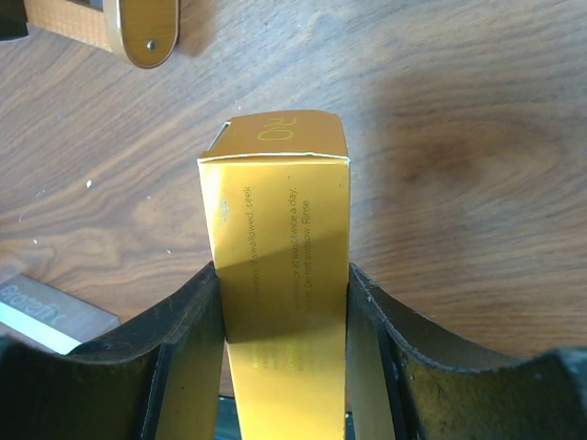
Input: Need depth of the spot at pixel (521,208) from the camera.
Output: around 18.5 cm
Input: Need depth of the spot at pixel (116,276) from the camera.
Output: around 38.3 cm
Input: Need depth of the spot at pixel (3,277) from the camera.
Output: around 51.9 cm
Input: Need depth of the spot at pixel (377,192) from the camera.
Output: around 21.5 cm
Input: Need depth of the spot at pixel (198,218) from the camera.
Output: around 29.0 cm
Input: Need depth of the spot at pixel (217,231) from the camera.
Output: around 11.5 cm
